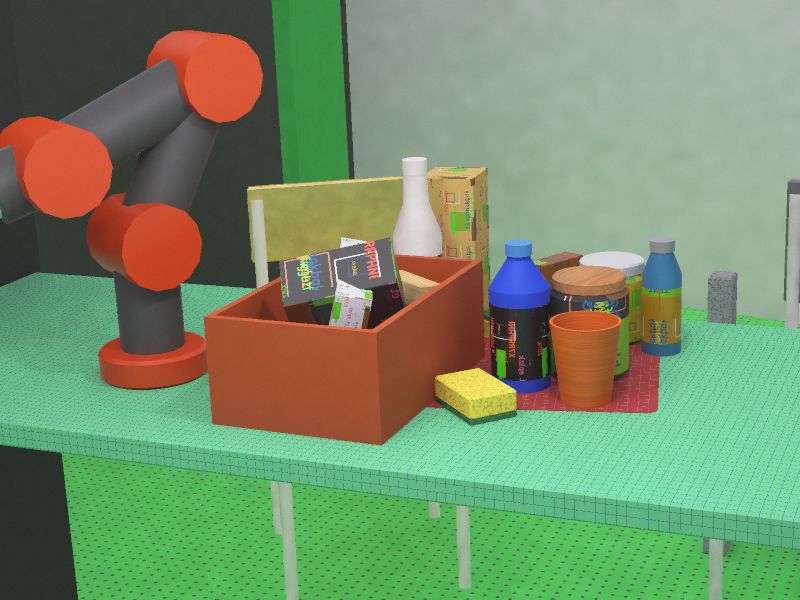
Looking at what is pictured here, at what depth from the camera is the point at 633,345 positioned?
1726 mm

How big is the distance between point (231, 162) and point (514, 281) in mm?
3832

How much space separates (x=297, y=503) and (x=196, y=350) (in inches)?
78.14

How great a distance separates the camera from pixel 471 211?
1.780 m

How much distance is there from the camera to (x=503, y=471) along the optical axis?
1.368m

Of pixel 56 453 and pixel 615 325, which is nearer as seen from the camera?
pixel 615 325

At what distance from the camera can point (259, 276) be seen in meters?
3.250

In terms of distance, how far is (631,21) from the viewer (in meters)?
4.980

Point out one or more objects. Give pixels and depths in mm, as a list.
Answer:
- sponge [475,396]: 1485 mm

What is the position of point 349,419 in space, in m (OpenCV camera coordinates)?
(-0.052, 0.122, 1.452)

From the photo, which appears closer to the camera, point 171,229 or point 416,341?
point 416,341

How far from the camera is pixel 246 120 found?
531.3cm

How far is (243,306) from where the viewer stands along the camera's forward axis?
154.9 cm

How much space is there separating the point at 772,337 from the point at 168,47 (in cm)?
80.3

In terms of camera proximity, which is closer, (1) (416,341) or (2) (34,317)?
(1) (416,341)

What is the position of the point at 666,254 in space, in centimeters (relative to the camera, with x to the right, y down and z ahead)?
(31.1, -5.3, 165.8)

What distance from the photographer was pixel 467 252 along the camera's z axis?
1797 millimetres

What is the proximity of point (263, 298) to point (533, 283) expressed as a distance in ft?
0.989
